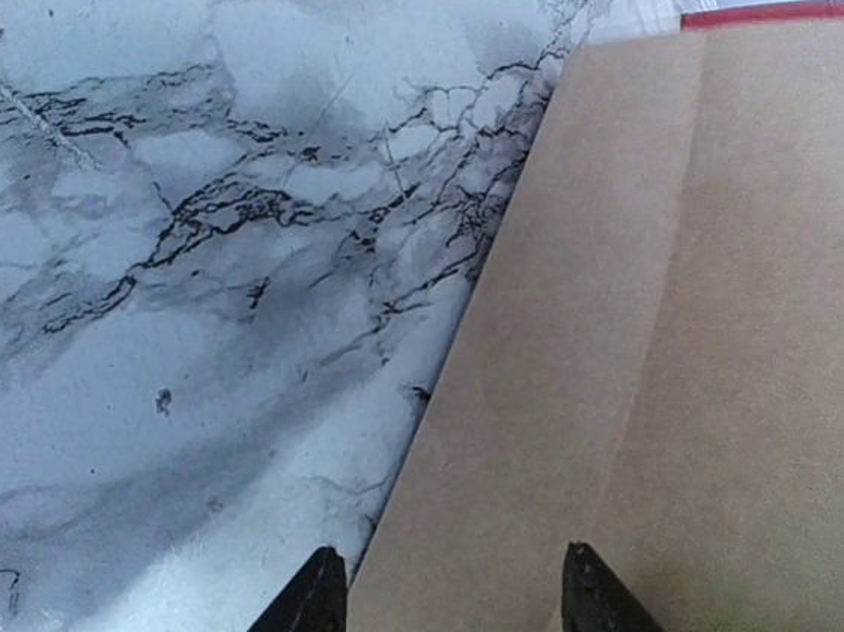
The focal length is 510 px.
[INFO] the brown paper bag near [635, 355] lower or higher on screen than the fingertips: higher
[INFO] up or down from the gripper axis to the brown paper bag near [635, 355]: up
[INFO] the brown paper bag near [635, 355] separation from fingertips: 6.3 cm
